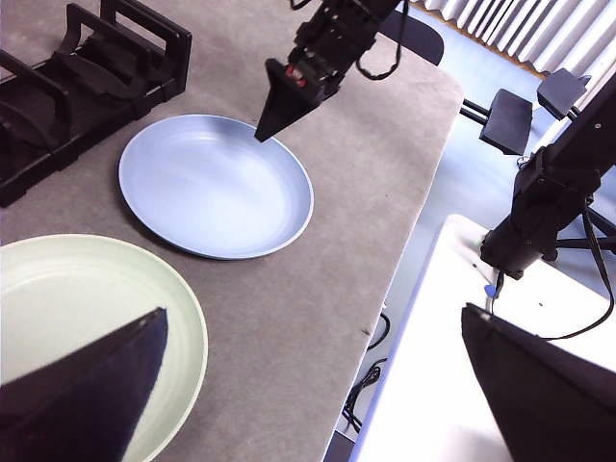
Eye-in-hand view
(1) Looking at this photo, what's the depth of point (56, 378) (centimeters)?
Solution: About 8.8 centimeters.
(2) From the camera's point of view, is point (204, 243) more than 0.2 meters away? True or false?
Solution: True.
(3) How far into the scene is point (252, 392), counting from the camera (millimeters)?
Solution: About 361 millimeters.
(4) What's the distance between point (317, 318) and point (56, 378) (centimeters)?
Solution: About 34.3 centimeters.
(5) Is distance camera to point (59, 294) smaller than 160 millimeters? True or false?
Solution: False.
